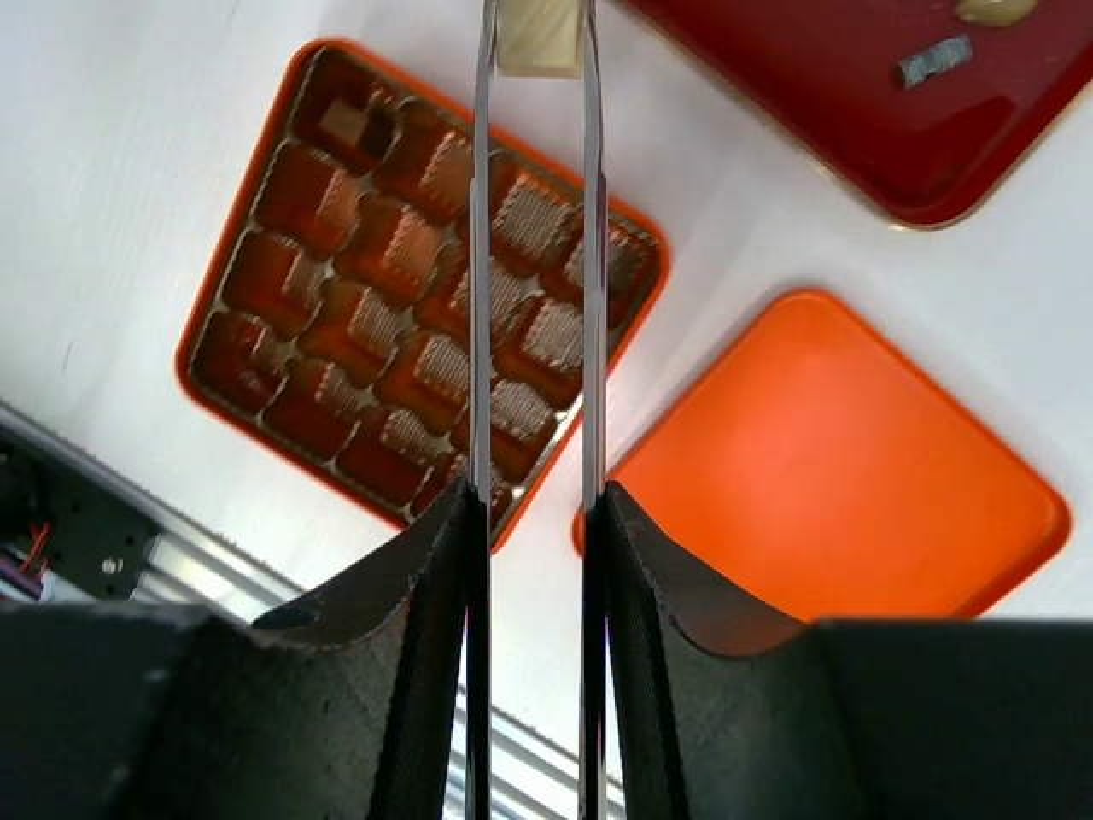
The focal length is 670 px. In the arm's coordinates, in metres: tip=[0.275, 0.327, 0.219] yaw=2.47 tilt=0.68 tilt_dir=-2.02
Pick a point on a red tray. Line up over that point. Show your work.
Red tray: pixel (924, 149)
Where the gripper would land: (612, 364)
Gap right in the picture ≈ 0.136 m
Gap up in the picture ≈ 0.102 m
Picture right, in the arm's axes = (cos(yaw), sin(yaw)) = (cos(2.47), sin(2.47)) = (-0.783, 0.622)
Picture up, in the arm's axes = (-sin(yaw), cos(yaw)) = (-0.622, -0.783)
Move = gap right × picture right + gap up × picture up = 0.136 × (-0.783, 0.622) + 0.102 × (-0.622, -0.783) = (-0.170, 0.005) m
Goal = tip + move = (0.275, 0.327) + (-0.170, 0.005) = (0.105, 0.332) m
Length of the move = √((-0.170)² + 0.005²) = 0.170 m
Lined up already (within 0.02 m)? 0.170 ≥ 0.02, so no
